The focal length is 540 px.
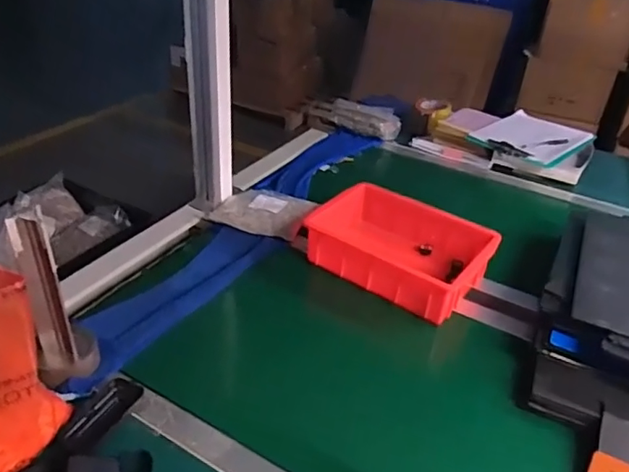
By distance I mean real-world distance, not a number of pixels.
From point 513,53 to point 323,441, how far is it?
217.5cm

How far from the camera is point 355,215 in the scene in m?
1.049

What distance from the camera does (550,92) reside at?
2.359 m

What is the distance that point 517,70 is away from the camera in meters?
2.572

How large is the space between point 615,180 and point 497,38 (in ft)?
4.489

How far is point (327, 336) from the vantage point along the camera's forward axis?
41.61 inches

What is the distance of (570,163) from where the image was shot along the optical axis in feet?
4.204

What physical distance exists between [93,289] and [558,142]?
1.109m

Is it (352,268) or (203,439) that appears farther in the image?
(352,268)

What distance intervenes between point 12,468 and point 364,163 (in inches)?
38.67

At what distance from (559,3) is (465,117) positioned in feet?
3.768

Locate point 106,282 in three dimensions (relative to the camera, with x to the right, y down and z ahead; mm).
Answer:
(-352, 79, 906)

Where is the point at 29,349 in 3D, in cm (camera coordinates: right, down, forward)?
(-29.5, 11.7, 55.2)

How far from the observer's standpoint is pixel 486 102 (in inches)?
105.82

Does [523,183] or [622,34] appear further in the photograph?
[622,34]

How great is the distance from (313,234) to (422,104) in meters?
0.693

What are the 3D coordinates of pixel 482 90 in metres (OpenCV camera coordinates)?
(0.782, -0.680, 2.563)

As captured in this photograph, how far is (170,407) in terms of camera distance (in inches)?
27.49

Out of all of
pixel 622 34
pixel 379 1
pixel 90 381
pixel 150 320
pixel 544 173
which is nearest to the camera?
pixel 90 381

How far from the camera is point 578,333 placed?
77.6cm

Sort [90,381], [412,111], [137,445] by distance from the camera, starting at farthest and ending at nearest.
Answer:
[412,111] > [90,381] > [137,445]

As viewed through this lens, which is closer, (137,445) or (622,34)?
(137,445)

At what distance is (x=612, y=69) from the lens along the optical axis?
2.185 m
